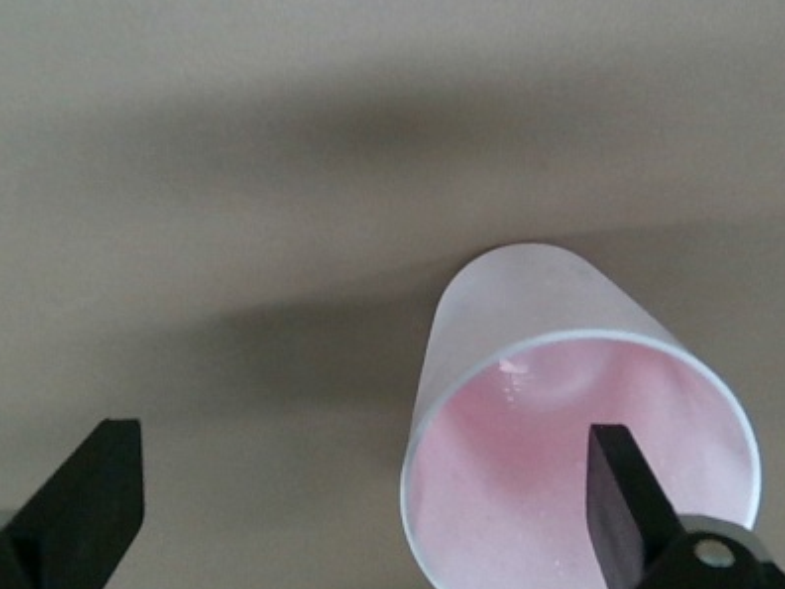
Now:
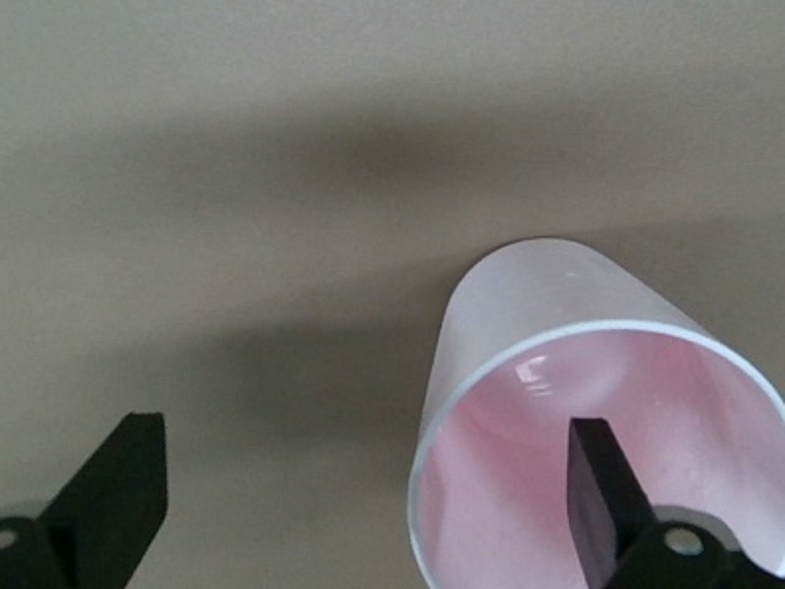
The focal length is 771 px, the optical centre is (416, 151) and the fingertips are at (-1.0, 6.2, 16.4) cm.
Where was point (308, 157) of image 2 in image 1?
[303, 142]
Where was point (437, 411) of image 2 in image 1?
[428, 408]
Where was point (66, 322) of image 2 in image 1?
[69, 306]
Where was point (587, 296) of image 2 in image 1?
[570, 305]
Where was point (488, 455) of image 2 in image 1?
[476, 443]
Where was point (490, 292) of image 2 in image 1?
[479, 296]
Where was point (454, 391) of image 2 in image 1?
[444, 390]
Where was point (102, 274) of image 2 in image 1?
[103, 259]
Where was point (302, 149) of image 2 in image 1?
[298, 132]
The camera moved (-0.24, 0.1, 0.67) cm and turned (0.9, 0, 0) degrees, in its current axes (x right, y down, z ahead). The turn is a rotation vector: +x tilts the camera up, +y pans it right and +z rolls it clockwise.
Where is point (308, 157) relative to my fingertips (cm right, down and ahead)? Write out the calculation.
Same point in image 1: (303, 142)
Lens distortion: small
Without the rotation = (303, 142) rotated by (-0.9, 0, 0) degrees = (303, 154)
Parallax in x = 303 − 308 = -5 px, too small to triangulate
Depth by eye ≈ 21.1 cm
Right of the camera = (x − centre x) × depth / focal length = (308 − 416) × 21.1 / 771 = -3.0 cm
Down from the camera = (y − centre y) × depth / focal length = (157 − 151) × 21.1 / 771 = 0.2 cm
Offset = (right, down, depth) − fingertips = (-3.0, 0.2, 21.1) − (-1.0, 6.2, 16.4) = (-2.0, -6.0, 4.7) cm
Would the fingertips close on that exact spot? no
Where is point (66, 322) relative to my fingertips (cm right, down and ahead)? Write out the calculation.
Same point in image 1: (69, 306)
Lens distortion: small
Without the rotation = (69, 306) rotated by (-0.9, 0, 0) degrees = (68, 319)
Parallax in y = 319 − 322 = -3 px, too small to triangulate
Depth by eye ≈ 21.9 cm
Right of the camera = (x − centre x) × depth / focal length = (66 − 416) × 21.9 / 771 = -9.9 cm
Down from the camera = (y − centre y) × depth / focal length = (322 − 151) × 21.9 / 771 = 4.9 cm
Offset = (right, down, depth) − fingertips = (-9.9, 4.9, 21.9) − (-1.0, 6.2, 16.4) = (-8.9, -1.3, 5.5) cm
Would the fingertips close on that exact spot? no
